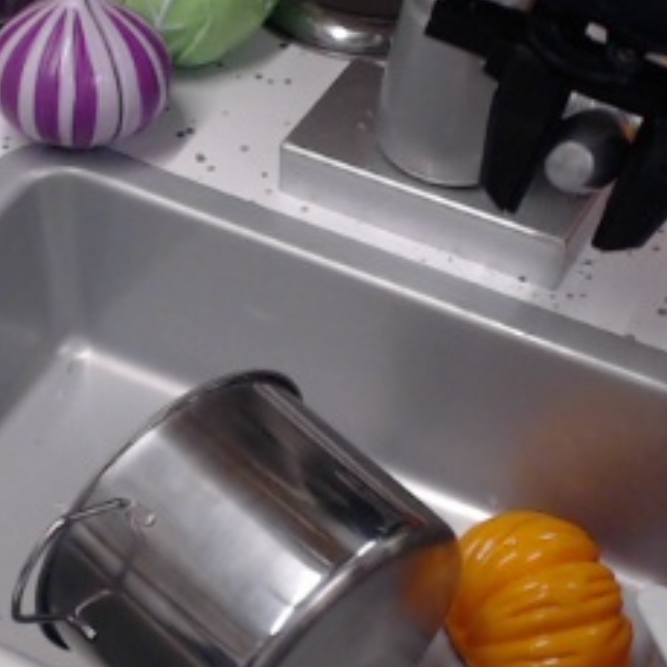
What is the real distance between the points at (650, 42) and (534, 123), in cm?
3.8
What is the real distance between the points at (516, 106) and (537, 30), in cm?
1.9
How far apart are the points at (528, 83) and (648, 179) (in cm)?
3.9
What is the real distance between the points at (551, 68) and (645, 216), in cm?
4.9
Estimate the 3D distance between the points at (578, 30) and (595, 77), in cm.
1.3
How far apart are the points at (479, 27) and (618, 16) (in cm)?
3.7
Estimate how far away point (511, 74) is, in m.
0.43
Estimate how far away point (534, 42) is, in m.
0.42
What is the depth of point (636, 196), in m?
0.44
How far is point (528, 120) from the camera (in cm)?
43.3
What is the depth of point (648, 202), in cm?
44.0
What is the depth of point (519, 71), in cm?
42.4
